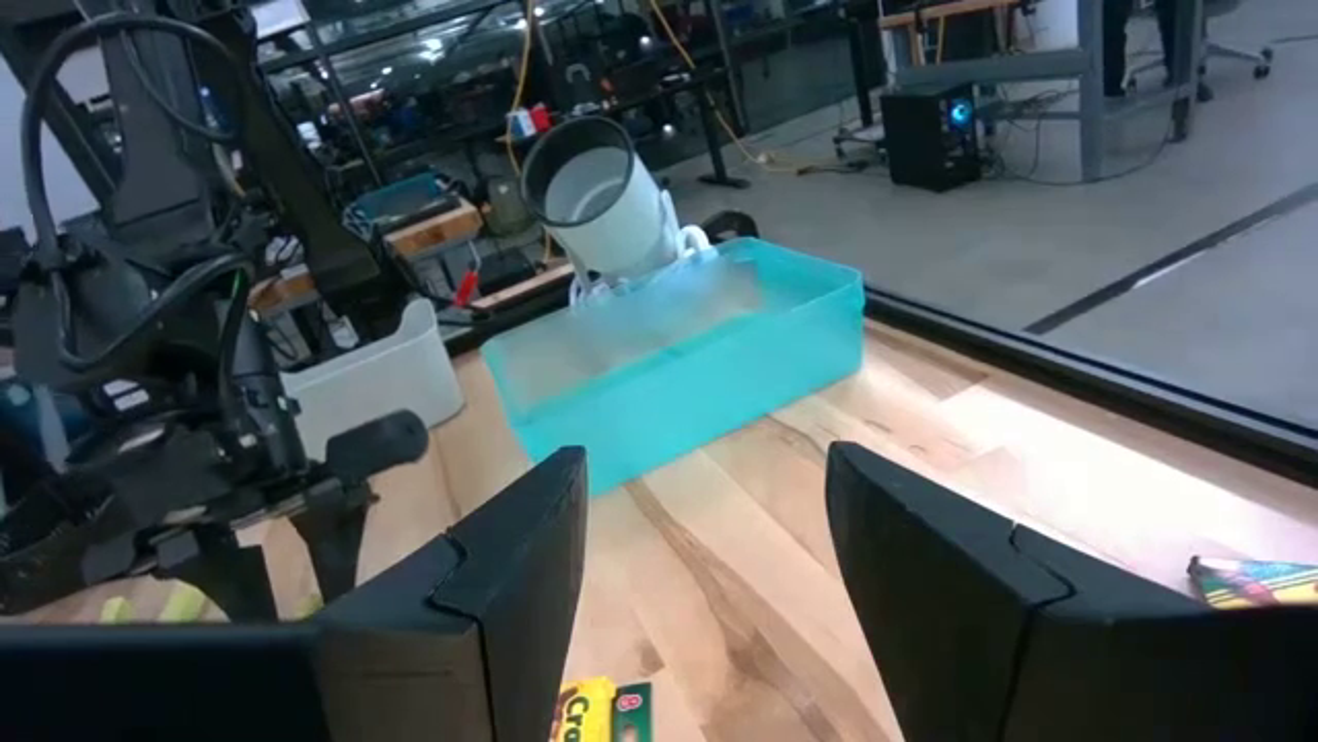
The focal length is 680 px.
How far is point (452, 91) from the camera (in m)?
3.802
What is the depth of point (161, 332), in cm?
31.7
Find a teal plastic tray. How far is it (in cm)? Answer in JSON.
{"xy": [738, 308], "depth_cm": 61.9}
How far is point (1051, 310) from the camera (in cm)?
210.7
